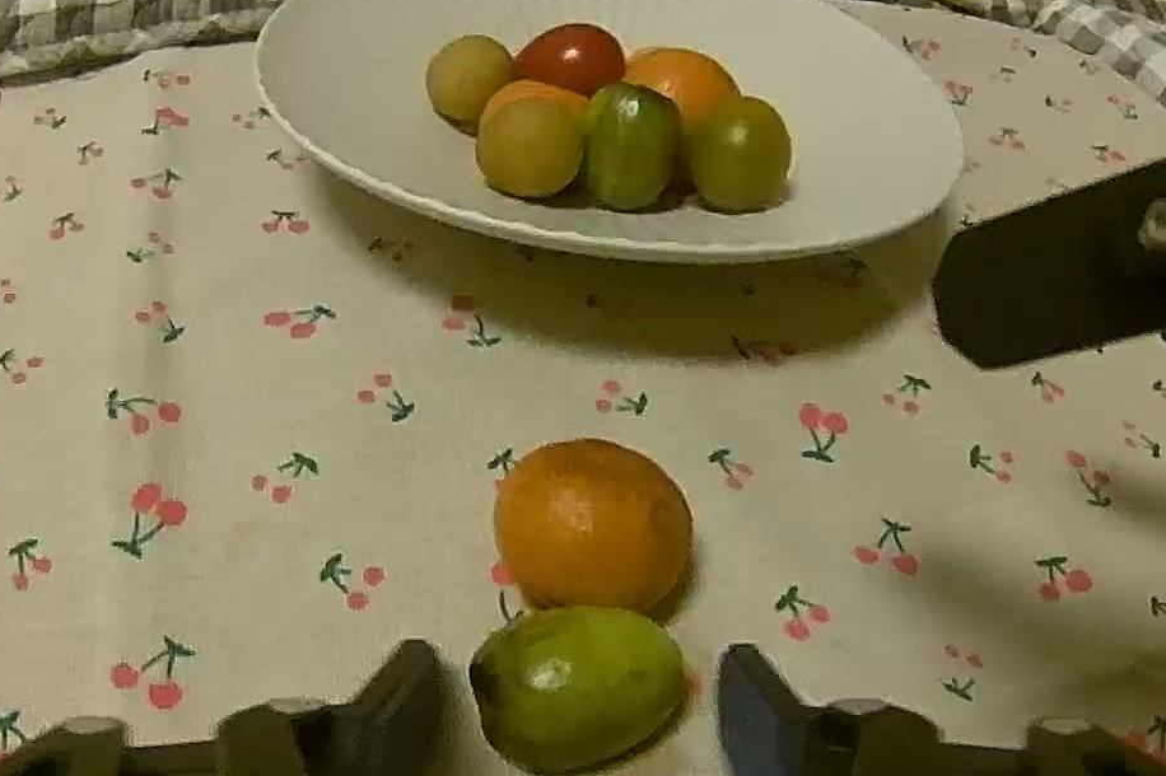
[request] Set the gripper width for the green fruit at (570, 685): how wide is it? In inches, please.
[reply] 1.4
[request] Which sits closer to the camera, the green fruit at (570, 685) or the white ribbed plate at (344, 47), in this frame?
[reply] green fruit
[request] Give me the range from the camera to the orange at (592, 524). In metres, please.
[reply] 0.164
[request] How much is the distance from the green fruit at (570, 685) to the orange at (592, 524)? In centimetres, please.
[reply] 3.0
